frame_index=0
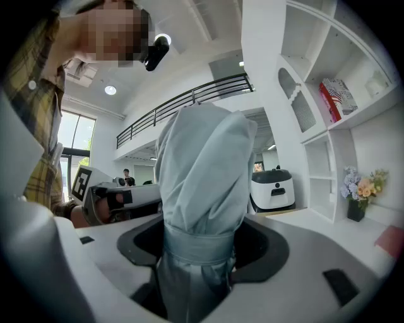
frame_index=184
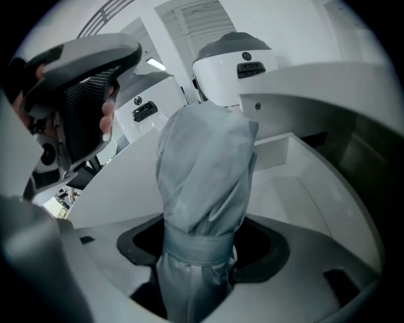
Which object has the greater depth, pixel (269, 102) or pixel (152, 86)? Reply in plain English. Comparing pixel (269, 102) with pixel (152, 86), the object at greater depth is pixel (152, 86).
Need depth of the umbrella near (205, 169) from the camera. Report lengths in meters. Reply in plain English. Looking through the camera, the umbrella near (205, 169) is about 0.06 metres away.
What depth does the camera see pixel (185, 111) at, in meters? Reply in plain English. Measured from the camera, pixel (185, 111) is 0.07 metres away.
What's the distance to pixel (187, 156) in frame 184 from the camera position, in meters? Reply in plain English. The z-distance from the camera to pixel (187, 156) in frame 184 is 0.06 metres.
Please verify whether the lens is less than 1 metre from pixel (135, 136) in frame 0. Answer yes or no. no
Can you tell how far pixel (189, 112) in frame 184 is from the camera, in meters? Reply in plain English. The camera sees pixel (189, 112) in frame 184 at a depth of 0.07 metres.
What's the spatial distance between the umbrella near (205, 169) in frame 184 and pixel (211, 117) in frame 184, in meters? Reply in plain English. The segment joining the umbrella near (205, 169) in frame 184 and pixel (211, 117) in frame 184 has a length of 0.04 metres.
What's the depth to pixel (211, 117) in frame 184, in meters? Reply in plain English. The camera sees pixel (211, 117) in frame 184 at a depth of 0.07 metres.
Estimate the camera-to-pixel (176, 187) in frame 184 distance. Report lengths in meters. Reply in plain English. Looking through the camera, pixel (176, 187) in frame 184 is about 0.06 metres away.
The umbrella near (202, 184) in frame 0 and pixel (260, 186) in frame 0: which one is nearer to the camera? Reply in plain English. Depth-wise, of the umbrella near (202, 184) in frame 0 and pixel (260, 186) in frame 0, the nearer is the umbrella near (202, 184) in frame 0.
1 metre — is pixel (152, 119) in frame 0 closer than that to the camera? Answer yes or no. no
